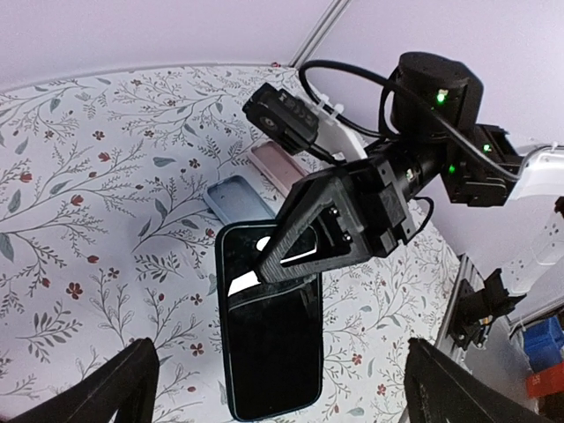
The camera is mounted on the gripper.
- How far forward until the jaws are level with the pink case located at (x=275, y=163)?
A) 0.41 m
B) 0.16 m
C) 0.26 m
- A
- State the distance between the gripper fingertips and the blue case located at (x=232, y=197).
A) 0.90 m
B) 0.32 m
C) 0.45 m
D) 0.64 m
- B
- how far left or right do the fingers have to go to be in line with the pink case located at (x=275, y=163)
In metres, please. Roughly is fine.
- 0.01 m to the left
